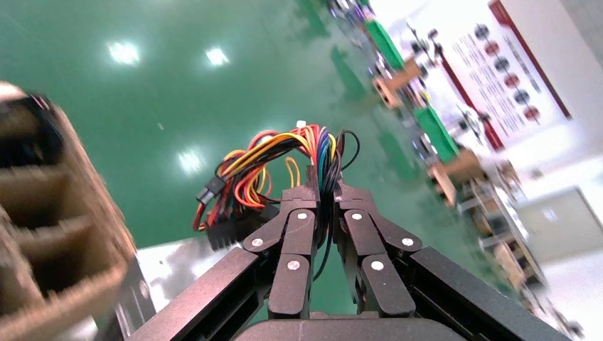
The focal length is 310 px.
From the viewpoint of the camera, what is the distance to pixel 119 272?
401 mm

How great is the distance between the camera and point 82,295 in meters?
0.35

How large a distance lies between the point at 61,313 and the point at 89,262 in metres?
0.12

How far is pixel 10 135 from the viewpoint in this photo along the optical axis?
0.41m

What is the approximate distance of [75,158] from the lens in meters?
0.43

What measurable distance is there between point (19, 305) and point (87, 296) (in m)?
0.07

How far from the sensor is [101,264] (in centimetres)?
43.0

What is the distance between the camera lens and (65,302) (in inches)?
13.25

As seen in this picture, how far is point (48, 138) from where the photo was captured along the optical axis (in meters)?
0.42

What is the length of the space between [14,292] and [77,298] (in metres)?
0.07

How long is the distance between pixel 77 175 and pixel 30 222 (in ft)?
0.35

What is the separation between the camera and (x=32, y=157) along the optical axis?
1.376 ft

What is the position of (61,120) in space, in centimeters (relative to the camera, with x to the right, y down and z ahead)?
(-33.8, -7.5, 42.9)

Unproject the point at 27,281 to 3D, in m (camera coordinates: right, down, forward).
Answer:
(-0.303, 0.118, 0.337)

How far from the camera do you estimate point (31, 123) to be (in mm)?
415

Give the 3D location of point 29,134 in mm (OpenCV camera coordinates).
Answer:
(-379, -55, 425)

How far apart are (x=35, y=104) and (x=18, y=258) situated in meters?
0.20

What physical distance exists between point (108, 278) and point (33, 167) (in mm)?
186
